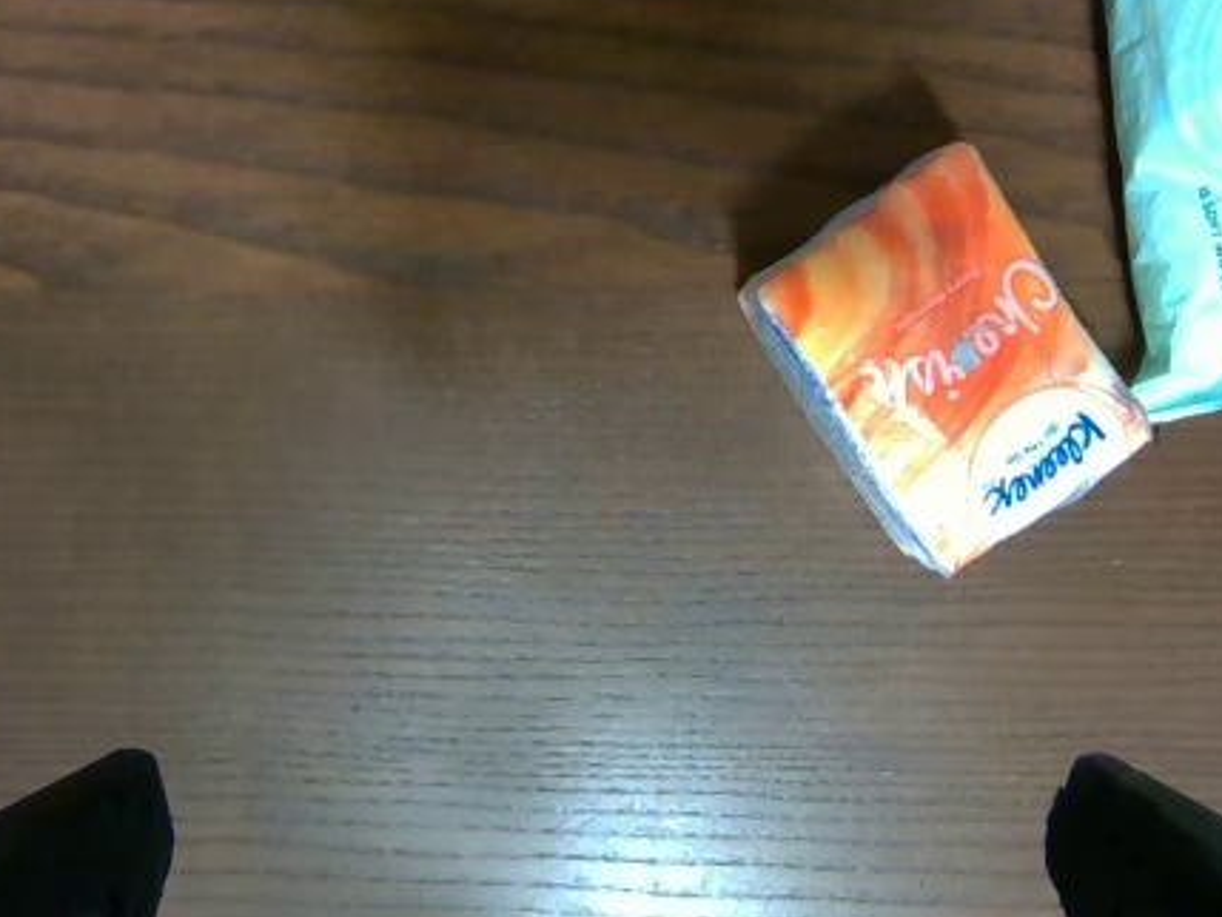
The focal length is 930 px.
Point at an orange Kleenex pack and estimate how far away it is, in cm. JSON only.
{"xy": [978, 417], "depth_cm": 18.2}
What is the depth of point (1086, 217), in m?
0.207
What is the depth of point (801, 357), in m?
0.184
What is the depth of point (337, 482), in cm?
21.2
